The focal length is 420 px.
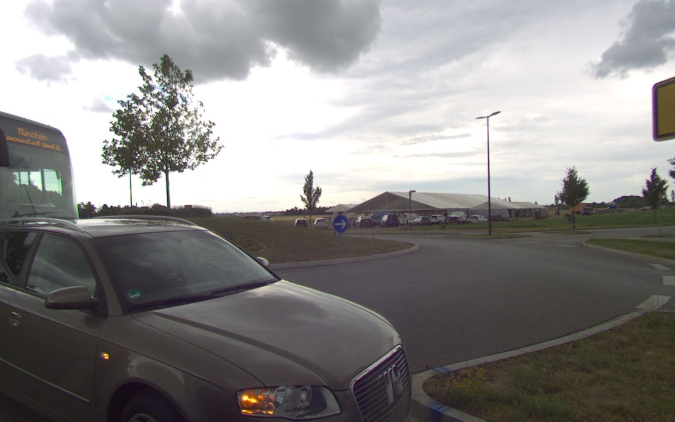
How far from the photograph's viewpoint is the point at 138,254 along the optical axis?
3.63 m

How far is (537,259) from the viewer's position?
13366 mm

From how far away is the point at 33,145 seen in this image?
7.11 m

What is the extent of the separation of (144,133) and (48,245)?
18.4 meters

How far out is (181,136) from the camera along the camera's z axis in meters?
18.1

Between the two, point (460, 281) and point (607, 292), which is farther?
point (460, 281)

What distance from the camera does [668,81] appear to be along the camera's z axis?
11.5 ft

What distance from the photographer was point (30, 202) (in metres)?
7.37

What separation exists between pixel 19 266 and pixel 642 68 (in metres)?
5.35

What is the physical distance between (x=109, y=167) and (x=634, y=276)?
66.5 feet

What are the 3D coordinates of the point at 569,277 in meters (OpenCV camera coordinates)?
(5.04, 1.41, 9.62)

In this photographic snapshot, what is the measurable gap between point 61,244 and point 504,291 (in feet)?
23.4

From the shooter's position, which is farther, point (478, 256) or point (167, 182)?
point (167, 182)

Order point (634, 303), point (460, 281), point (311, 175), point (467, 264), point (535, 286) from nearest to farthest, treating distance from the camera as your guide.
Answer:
point (634, 303) → point (535, 286) → point (460, 281) → point (467, 264) → point (311, 175)

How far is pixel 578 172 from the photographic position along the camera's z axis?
44057 millimetres

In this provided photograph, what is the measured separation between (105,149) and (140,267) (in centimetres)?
1740

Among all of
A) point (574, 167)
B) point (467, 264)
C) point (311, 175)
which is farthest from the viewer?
point (574, 167)

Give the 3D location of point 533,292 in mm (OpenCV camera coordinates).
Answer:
(3457, 1399, 7748)

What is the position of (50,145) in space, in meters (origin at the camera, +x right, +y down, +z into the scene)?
(-5.29, -1.17, 7.50)

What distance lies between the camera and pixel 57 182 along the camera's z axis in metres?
7.86

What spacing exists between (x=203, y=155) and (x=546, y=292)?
1859cm

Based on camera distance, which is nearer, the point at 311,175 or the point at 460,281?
the point at 460,281

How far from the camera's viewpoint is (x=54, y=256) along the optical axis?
9.86 feet
